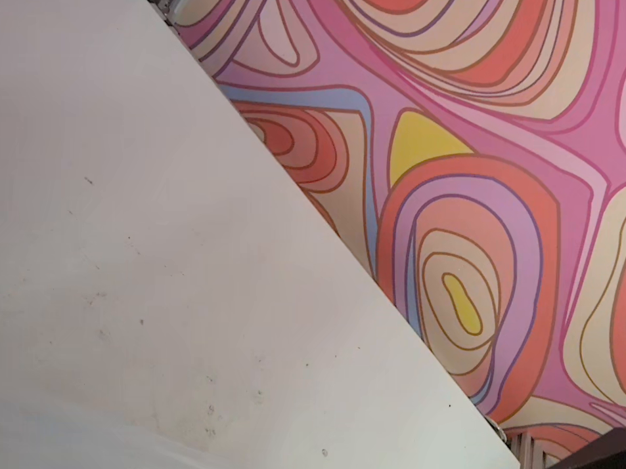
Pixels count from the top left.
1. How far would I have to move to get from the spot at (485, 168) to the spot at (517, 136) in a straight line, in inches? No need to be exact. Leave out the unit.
2
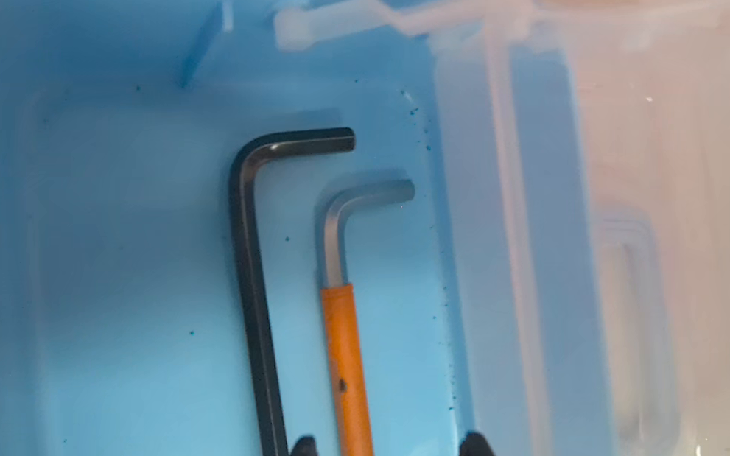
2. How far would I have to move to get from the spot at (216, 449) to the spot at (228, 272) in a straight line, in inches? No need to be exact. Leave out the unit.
2
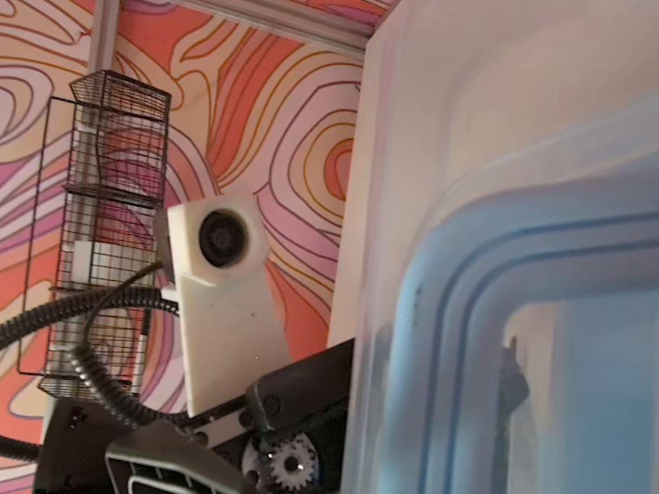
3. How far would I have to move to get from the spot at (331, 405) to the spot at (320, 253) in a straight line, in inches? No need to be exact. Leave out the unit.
24
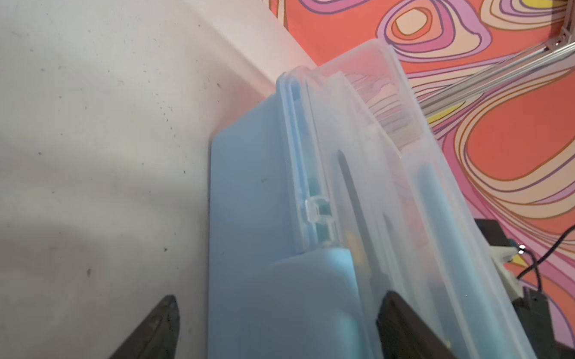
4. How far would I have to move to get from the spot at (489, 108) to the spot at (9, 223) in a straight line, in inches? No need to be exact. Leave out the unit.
33
